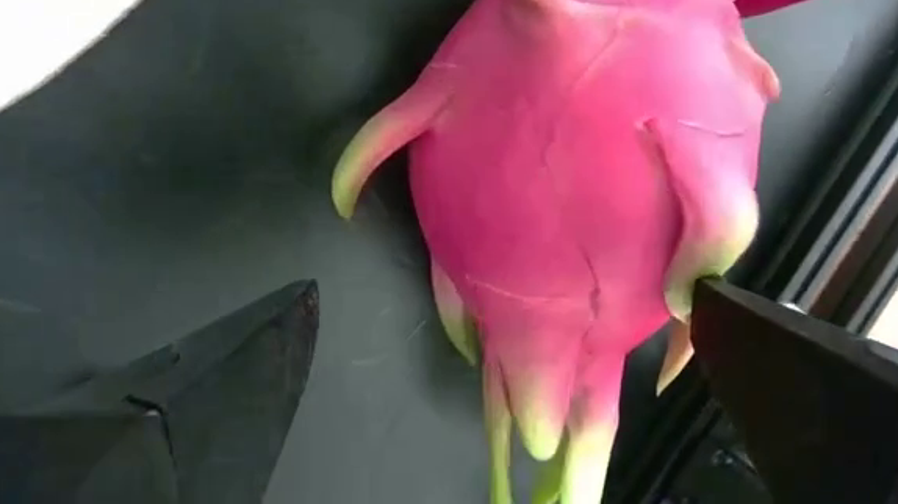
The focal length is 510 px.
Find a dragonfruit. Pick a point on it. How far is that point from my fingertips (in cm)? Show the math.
Where the fingertips would meet: at (515, 307), depth ~ 10.9 cm
Dragonfruit: at (585, 176), depth ~ 9.8 cm
Forward = object depth - fingertip depth = 9.8 - 10.9 = -1.1 cm
Right of the fingertips ~ 1.3 cm
Down from the fingertips ~ -2.7 cm
Straight-line distance = sqrt(forward**2 + right**2 + down**2) = sqrt((-1.1)**2 + 1.3**2 + (-2.7)**2) = 3.2 cm
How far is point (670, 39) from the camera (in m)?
0.098
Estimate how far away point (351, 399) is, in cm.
16.2
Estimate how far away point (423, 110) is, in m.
0.111
